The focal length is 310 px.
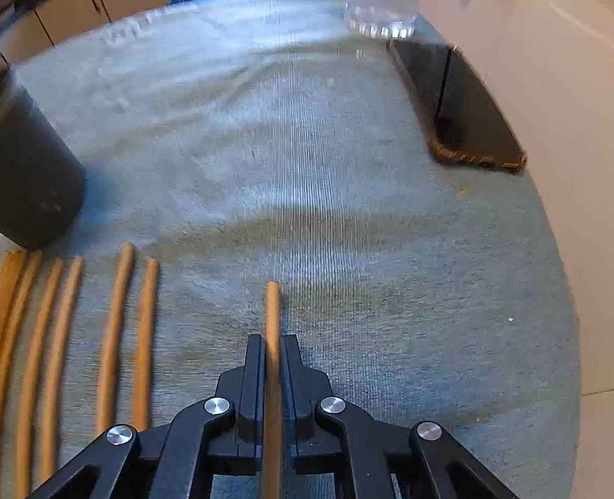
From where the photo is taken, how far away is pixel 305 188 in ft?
0.555

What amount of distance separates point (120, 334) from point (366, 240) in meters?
0.132

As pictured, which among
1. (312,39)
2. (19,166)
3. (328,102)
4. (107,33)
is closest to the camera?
(19,166)

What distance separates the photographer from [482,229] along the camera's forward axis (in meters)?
0.162

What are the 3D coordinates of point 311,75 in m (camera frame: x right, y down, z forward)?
(0.007, -0.137, 0.220)

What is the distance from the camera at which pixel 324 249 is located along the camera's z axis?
0.153 m

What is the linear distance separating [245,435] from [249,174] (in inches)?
5.54

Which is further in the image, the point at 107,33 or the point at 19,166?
the point at 107,33

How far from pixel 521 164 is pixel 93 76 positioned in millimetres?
401

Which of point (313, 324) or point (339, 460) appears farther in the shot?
point (313, 324)

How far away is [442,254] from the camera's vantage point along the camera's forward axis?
15.4cm

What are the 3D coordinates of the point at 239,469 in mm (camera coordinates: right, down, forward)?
(-14, 50, 57)

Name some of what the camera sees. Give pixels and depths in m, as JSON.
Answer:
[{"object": "black phone", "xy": [461, 115], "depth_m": 0.195}, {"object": "dark grey utensil holder", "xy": [13, 186], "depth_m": 0.108}, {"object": "grey-blue towel", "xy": [324, 176], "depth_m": 0.174}]

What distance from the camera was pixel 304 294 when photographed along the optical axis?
0.143 metres

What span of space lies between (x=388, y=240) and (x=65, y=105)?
0.318m

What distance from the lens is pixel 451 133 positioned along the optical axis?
0.186m

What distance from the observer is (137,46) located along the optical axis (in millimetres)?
262

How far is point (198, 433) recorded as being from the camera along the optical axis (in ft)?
0.191
